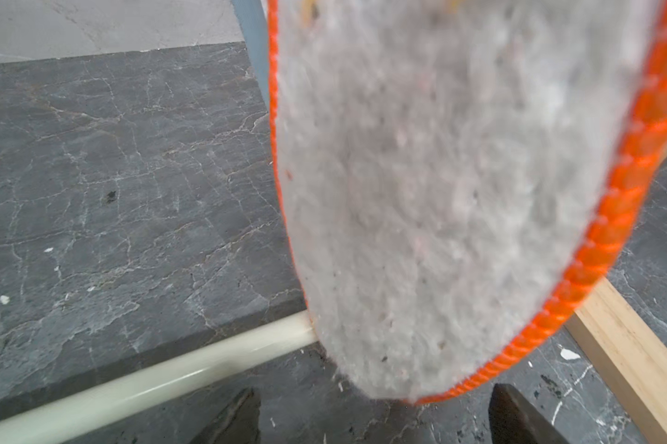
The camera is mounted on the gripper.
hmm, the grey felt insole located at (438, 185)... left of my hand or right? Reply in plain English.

Right.

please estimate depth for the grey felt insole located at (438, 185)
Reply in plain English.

51 millimetres.

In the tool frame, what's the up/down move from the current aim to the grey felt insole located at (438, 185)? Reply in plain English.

Move 72 millimetres up.

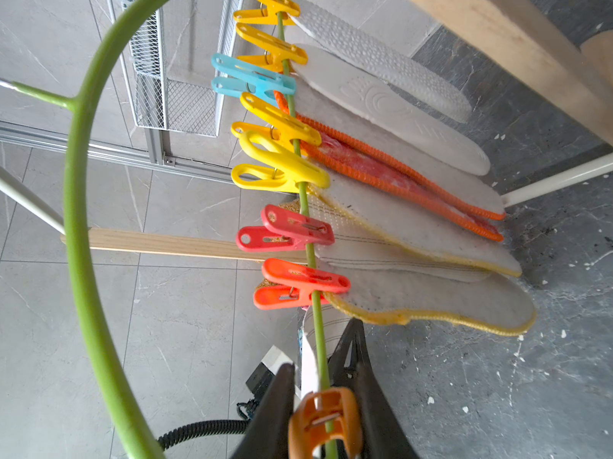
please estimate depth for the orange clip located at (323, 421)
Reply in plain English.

80 millimetres.

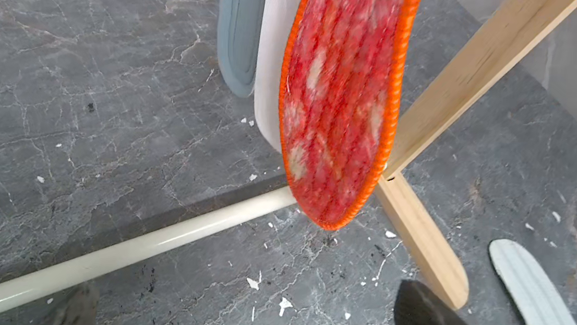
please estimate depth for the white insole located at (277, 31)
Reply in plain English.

205 millimetres.

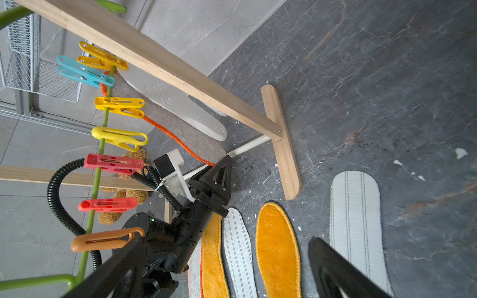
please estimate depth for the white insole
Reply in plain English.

297 millimetres.

